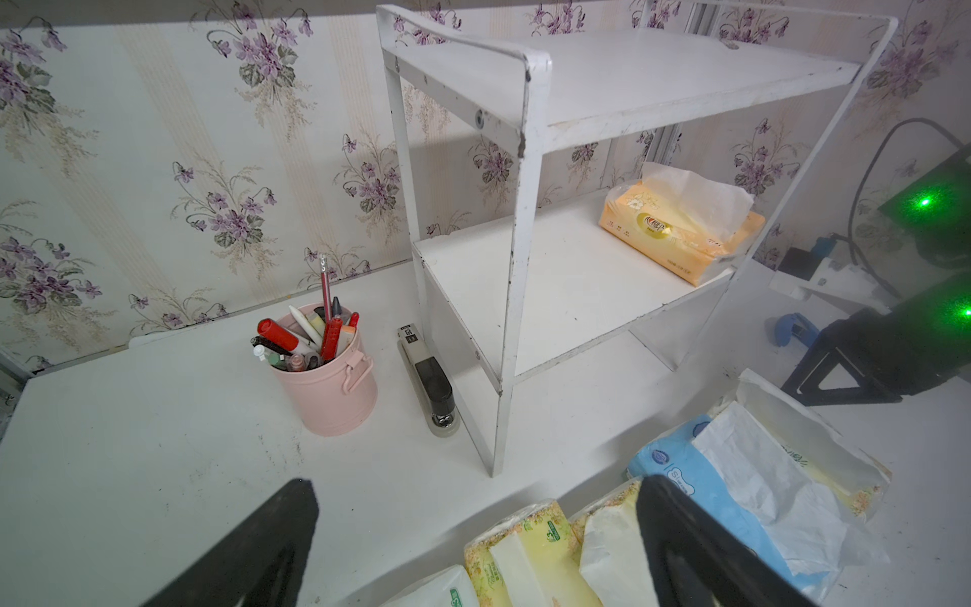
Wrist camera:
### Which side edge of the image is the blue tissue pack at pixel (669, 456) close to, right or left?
right

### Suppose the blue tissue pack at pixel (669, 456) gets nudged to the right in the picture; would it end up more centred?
no

